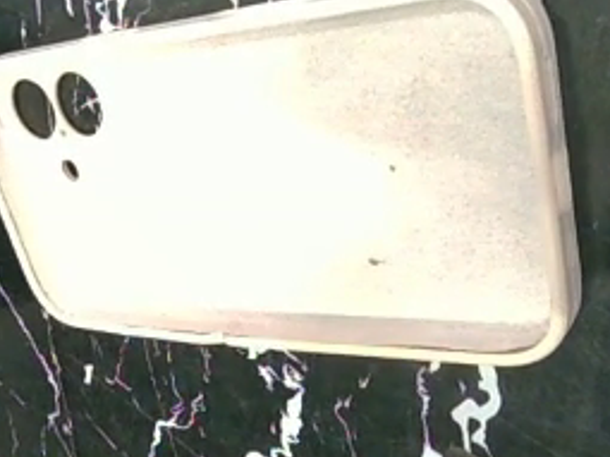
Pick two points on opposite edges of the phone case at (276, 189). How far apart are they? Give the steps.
Physical size ≈ 7.6 cm
Edge pixels: (247, 10), (303, 348)
Apparent size = √((303 − 247)² + (348 − 10)²) = 343 px
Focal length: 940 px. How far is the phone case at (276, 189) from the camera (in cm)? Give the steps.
Distance = focal length × physical size ÷ apparent size = 940 × 7.6 ÷ 343 = 20.8 cm
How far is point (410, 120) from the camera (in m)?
0.184
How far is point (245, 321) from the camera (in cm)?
23.5
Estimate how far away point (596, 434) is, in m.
0.195
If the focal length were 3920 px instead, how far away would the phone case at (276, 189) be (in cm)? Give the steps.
Distance = focal length × physical size ÷ apparent size = 3920 × 7.6 ÷ 343 = 86.9 cm
